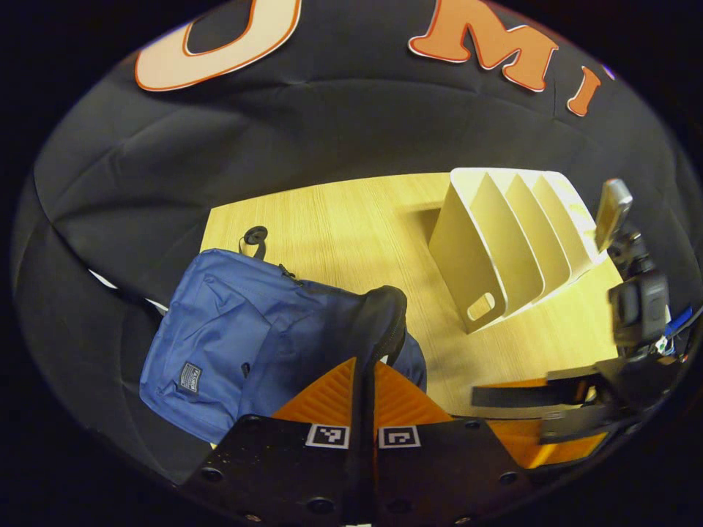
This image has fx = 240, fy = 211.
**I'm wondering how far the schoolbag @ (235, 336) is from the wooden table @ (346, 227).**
roughly 341 mm

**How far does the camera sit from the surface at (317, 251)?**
roughly 469 mm

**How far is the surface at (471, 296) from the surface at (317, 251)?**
roughly 304 mm

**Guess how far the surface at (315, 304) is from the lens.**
roughly 297 mm

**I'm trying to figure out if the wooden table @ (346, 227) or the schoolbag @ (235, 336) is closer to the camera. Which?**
the schoolbag

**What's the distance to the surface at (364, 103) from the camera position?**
roughly 340 mm

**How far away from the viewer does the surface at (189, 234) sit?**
roughly 545 mm

